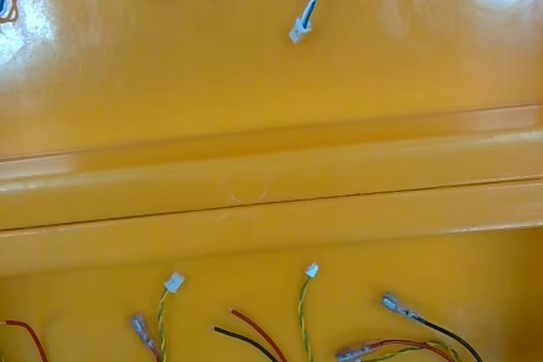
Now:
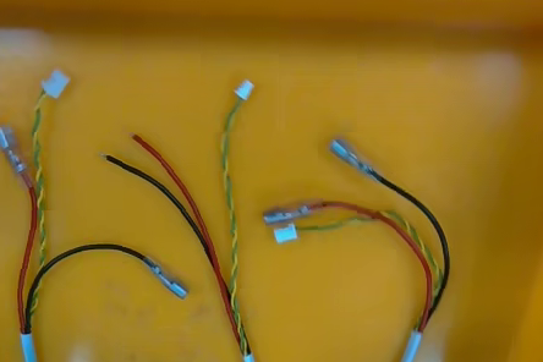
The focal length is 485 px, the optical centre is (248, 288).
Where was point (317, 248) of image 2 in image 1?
out of view
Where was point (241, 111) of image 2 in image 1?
[311, 285]
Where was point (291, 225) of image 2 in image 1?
[357, 360]
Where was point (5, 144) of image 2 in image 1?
[139, 329]
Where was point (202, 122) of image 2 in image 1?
[282, 296]
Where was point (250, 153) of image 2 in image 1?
[320, 313]
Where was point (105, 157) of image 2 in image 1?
[212, 328]
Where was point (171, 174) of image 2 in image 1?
[262, 334]
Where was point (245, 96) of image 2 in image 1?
[313, 274]
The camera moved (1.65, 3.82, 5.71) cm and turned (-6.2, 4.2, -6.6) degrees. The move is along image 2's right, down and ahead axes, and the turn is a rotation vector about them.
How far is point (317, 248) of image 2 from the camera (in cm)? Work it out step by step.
Match in image 1: out of view, so can't triangulate
Estimated depth ≈ 18.9 cm
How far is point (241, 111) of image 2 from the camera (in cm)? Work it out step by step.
Match in image 1: (311, 285)
Lens distortion: small
With the camera's turn undone = (311, 285) rotated by (6.2, -4.2, 6.6) degrees = (278, 238)
Disparity in y = 238 - 111 = 127 px
Pixels from centre = 238 - 288 = -50 px
Depth = (focal length * move down - pixels from centre * move ahead) / disparity = (485 * 3.82 - (-50) * 5.71) / 127 = (1852.7 - (-285.5)) / 127 = 2138.2 / 127 = 16.8 cm
